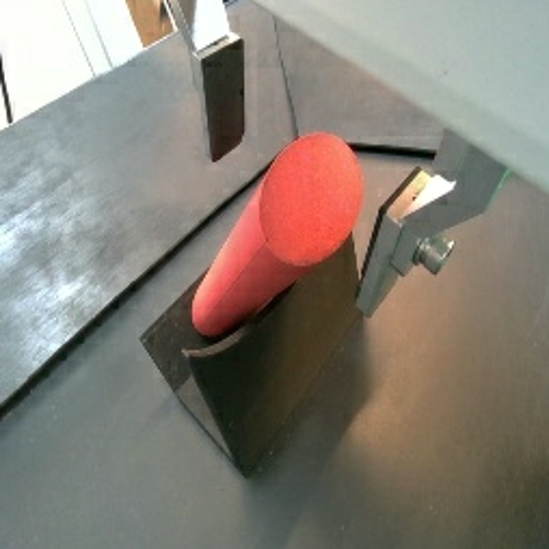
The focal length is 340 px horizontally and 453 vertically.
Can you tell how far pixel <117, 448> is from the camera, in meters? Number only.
0.232
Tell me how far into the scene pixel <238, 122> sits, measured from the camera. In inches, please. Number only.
6.7
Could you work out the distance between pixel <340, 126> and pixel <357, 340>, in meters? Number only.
0.262
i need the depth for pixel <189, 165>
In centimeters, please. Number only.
41.9
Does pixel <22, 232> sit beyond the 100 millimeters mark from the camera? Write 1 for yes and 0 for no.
1
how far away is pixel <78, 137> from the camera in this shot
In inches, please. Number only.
15.3
